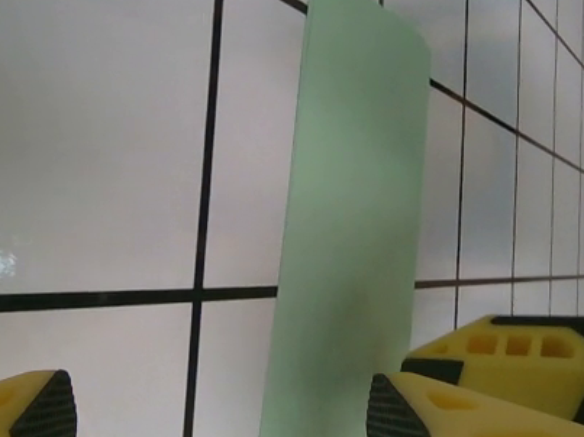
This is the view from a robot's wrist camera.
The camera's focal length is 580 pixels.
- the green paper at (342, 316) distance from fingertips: 5 inches
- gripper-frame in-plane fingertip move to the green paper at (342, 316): 2 inches to the right; 3 inches down
